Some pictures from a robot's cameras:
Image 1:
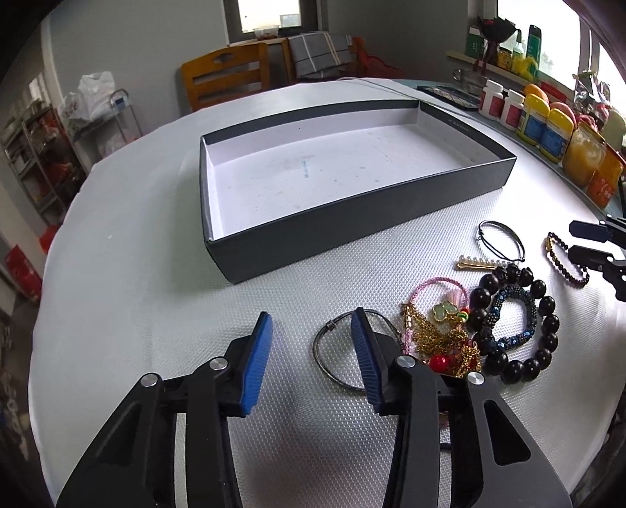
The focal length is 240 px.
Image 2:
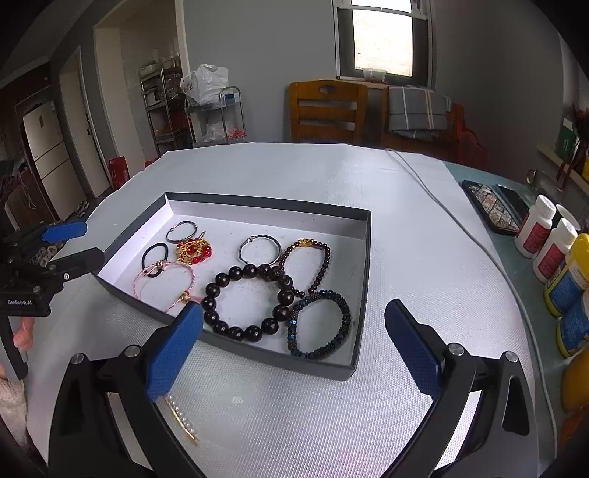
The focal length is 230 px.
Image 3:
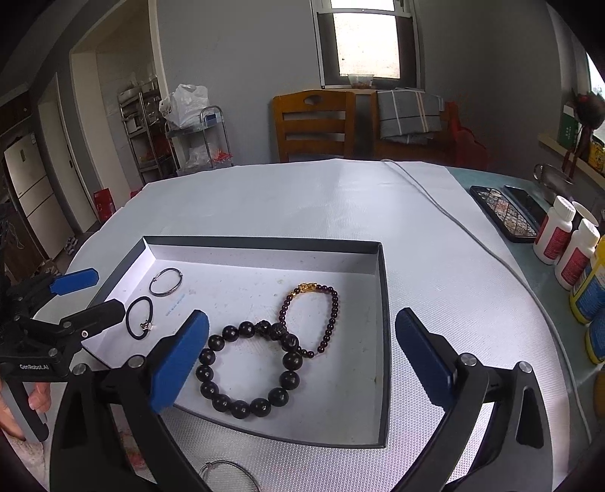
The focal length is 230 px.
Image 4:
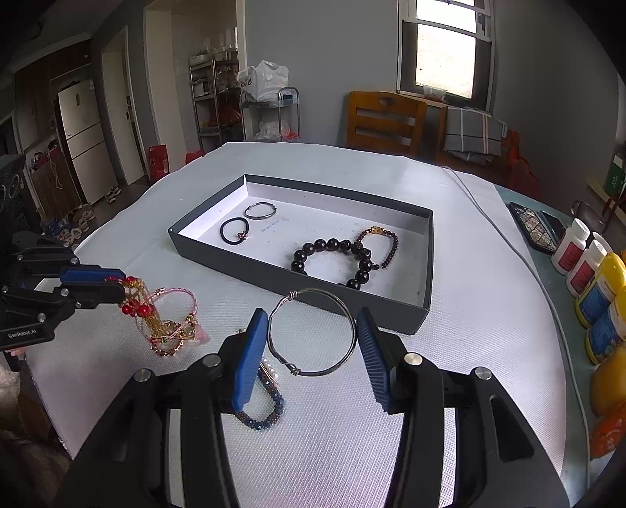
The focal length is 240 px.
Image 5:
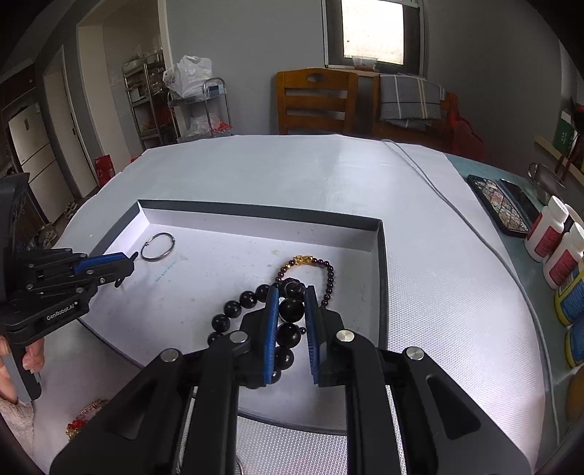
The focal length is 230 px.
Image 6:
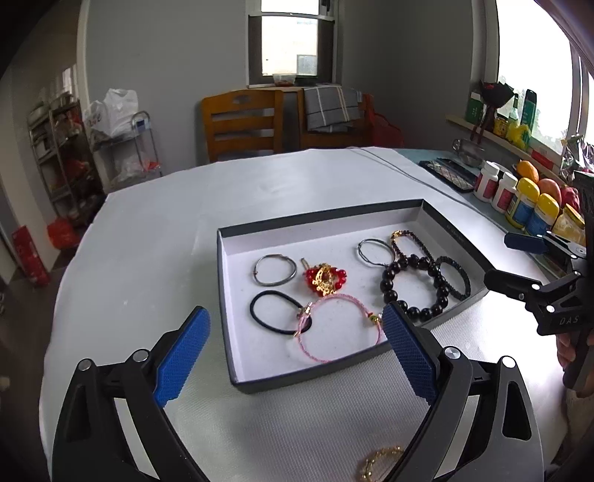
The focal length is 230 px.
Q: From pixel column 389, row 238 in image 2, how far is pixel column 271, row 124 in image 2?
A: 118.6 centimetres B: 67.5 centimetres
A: A
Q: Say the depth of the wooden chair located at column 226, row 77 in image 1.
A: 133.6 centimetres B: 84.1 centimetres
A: B
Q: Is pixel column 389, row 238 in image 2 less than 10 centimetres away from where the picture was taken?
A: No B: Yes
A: A
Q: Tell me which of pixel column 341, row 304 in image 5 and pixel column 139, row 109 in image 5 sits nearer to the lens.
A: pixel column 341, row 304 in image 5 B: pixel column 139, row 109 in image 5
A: A
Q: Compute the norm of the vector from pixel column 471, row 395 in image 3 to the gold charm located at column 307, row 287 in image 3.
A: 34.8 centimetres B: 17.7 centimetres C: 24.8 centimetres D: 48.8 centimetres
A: B
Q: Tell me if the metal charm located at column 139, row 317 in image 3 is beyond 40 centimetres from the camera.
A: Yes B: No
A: B
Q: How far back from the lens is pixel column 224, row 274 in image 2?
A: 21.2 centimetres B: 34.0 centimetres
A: A
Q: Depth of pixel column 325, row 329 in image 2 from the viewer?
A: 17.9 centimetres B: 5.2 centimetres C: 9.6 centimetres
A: A
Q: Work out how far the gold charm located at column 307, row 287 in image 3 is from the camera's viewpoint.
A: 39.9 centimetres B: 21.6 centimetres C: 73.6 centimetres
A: B
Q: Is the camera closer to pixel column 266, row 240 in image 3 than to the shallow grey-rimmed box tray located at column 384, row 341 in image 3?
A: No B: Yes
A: A
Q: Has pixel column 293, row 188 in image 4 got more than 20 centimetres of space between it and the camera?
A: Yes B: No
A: A
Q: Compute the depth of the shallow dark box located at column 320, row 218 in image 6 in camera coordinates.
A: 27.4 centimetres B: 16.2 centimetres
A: A
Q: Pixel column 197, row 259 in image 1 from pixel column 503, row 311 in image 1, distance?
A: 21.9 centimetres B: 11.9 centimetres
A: A
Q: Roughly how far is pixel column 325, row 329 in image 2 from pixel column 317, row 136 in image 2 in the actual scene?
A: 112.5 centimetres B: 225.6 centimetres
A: A
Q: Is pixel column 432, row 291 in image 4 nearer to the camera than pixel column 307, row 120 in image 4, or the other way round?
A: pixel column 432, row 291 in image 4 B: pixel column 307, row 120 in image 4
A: A
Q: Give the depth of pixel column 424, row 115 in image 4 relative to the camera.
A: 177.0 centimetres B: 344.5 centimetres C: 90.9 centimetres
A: C
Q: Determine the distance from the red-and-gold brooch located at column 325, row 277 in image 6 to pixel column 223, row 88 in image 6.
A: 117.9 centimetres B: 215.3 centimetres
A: A
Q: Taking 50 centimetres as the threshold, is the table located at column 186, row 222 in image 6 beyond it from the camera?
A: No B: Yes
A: A
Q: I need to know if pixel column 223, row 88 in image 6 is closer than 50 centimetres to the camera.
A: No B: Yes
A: A
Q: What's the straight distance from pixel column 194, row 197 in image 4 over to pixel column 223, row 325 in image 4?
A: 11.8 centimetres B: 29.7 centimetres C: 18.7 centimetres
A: B
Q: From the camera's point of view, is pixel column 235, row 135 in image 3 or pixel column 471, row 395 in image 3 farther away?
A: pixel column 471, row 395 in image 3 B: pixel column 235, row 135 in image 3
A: B
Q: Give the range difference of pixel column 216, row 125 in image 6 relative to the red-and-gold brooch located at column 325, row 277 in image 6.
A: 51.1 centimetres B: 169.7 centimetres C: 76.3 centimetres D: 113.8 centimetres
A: C
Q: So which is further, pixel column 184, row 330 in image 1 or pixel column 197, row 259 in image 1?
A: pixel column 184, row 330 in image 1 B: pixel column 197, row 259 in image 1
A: B
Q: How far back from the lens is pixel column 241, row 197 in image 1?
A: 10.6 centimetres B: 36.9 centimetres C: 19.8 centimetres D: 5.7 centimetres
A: C
